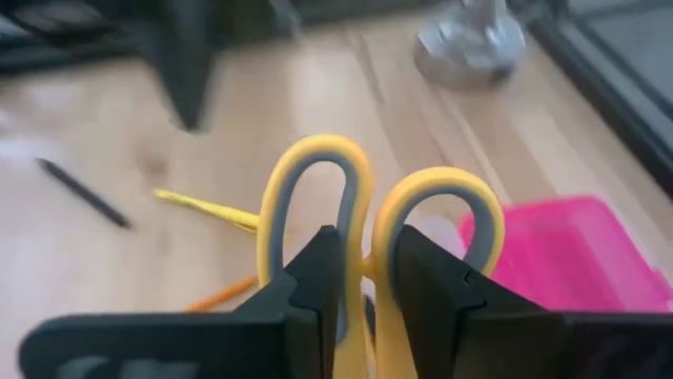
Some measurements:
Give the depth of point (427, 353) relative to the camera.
roughly 7.7 cm
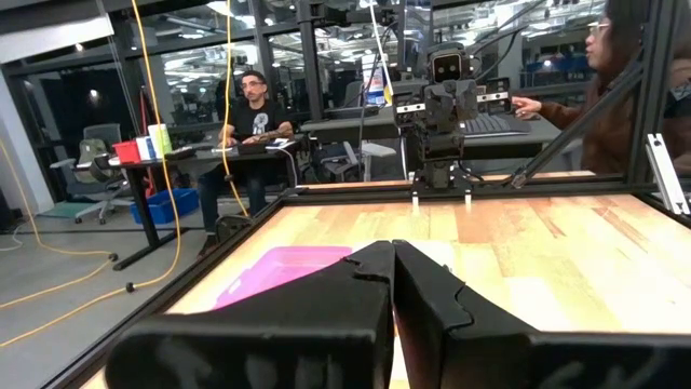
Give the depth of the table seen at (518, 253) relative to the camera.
roughly 49.3 cm
